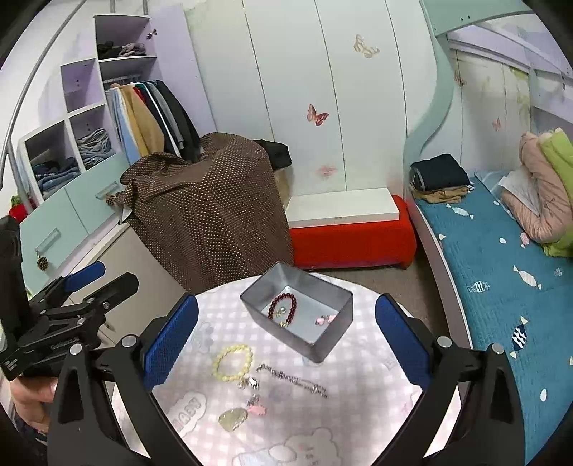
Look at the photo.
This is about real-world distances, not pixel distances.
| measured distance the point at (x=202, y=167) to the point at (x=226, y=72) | 73.6 centimeters |
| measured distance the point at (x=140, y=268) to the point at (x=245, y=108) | 103.5 centimeters |
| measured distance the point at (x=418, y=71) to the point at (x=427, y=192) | 69.6 centimeters |
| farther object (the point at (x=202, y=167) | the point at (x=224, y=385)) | the point at (x=202, y=167) |
